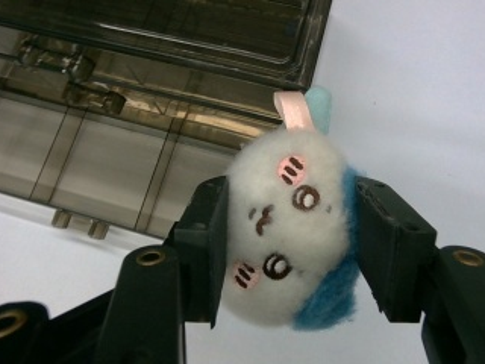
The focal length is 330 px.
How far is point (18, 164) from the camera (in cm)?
22.8
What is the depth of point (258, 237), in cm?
8.9
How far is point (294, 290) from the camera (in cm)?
8.7
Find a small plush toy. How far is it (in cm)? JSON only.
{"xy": [291, 269], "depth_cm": 8.7}
